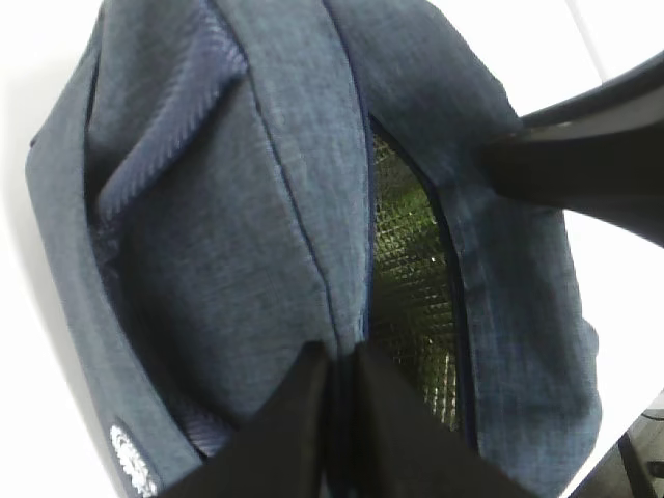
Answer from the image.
Find the real distance, not the image one, between point (440, 479) and point (39, 319).
[1] 14.1cm [2] 26.1cm
-> 2
Which one is deeper in the image, point (411, 481) or point (36, 357)?
[1] point (36, 357) [2] point (411, 481)
-> 1
Point (36, 357) to point (621, 405), how far?
[1] 20.7cm [2] 44.4cm
-> 2
Point (503, 33) — depth?
[1] 150.2cm [2] 75.1cm [3] 53.1cm [4] 106.2cm
-> 3
